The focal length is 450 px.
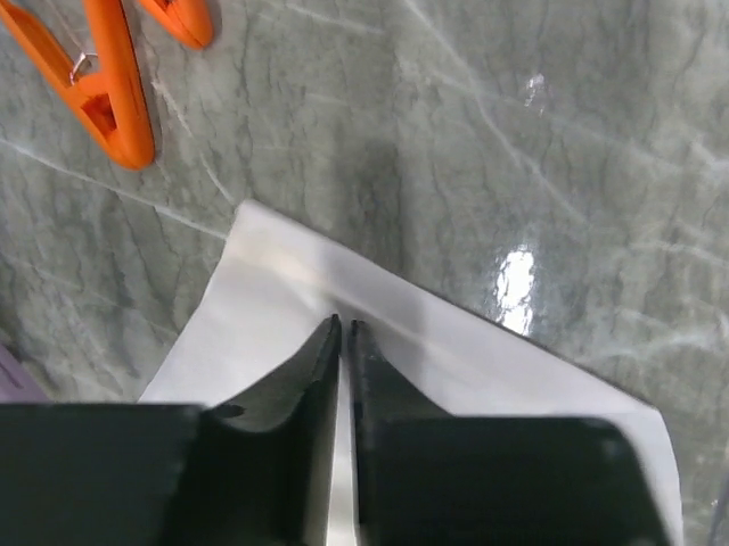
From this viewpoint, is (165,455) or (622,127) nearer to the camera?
(165,455)

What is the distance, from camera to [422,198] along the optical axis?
0.142m

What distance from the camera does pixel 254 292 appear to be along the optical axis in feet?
0.506

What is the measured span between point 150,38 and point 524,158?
12.5 centimetres

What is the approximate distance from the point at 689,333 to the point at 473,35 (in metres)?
0.116

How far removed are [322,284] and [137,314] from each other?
2.79 inches

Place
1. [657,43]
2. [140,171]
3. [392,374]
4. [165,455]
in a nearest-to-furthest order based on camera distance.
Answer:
[165,455]
[392,374]
[657,43]
[140,171]

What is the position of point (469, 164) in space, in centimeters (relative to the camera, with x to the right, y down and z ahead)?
(3.3, -3.5, 13.9)

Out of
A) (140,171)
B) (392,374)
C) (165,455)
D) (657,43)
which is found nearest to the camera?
(165,455)

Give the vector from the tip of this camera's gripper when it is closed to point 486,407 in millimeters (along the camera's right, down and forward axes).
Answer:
(48, 28, 3)

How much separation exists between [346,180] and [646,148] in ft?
0.299

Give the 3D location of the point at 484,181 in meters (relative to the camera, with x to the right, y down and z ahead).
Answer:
(0.038, -0.030, 0.139)

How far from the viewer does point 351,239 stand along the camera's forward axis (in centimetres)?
14.8

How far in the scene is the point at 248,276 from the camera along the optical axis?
6.06 inches

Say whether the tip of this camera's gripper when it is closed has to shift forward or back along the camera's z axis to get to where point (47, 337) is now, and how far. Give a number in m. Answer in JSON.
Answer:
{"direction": "forward", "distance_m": 0.019}

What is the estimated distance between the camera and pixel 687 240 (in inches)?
5.35

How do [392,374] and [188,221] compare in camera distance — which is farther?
[188,221]

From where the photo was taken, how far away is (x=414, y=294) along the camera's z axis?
14.9 cm

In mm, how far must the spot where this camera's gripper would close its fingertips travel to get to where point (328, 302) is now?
11

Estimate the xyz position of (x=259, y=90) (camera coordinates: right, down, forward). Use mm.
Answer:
(-33, -59, 141)

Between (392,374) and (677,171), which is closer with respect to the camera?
(392,374)

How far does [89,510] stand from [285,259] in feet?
0.404

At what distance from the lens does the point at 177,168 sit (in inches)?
5.88

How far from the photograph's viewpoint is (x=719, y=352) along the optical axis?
14.2 centimetres

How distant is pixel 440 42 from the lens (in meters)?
0.133

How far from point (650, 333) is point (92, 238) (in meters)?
0.193

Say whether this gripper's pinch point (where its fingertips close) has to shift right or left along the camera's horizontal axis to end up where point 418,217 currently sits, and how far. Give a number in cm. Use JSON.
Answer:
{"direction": "right", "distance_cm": 2.4}
